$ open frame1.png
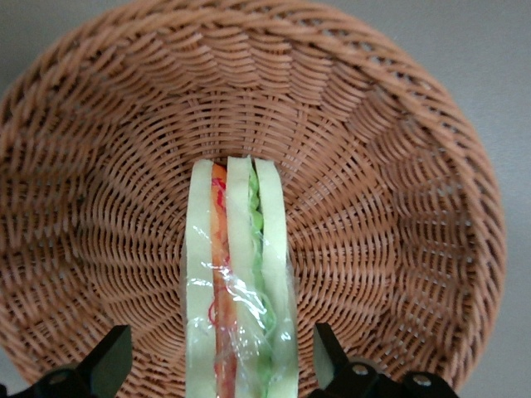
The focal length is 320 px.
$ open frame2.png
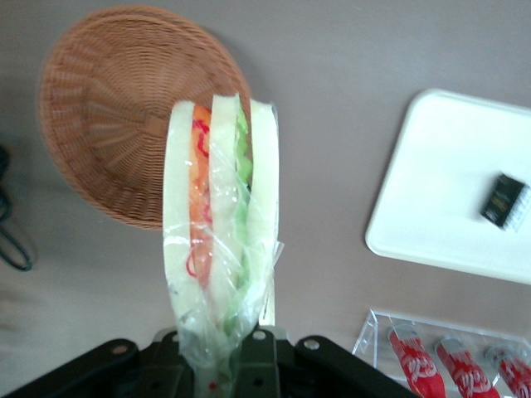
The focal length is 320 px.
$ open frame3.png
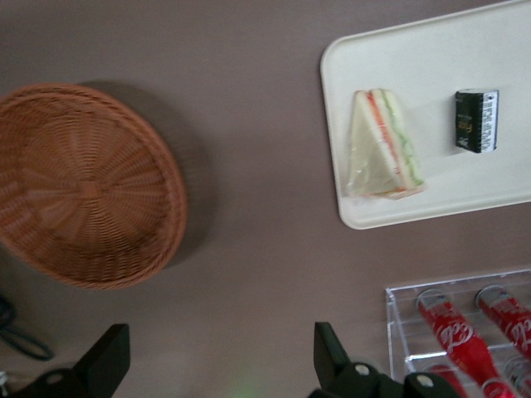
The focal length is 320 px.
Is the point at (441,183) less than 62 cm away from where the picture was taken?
yep
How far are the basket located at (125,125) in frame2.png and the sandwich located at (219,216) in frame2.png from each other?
40.9 cm
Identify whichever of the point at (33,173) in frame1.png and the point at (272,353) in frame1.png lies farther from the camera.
the point at (33,173) in frame1.png
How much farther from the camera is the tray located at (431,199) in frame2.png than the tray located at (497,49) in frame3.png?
10.4 cm
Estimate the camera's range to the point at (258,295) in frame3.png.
54.1 cm
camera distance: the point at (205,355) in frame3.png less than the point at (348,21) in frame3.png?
nope
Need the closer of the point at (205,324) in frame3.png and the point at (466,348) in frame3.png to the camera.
the point at (466,348) in frame3.png
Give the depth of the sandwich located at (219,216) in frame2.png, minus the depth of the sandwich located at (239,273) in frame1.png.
-2.7 cm
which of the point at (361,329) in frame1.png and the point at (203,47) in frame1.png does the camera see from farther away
the point at (361,329) in frame1.png
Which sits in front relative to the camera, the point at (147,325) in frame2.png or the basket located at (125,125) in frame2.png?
the basket located at (125,125) in frame2.png
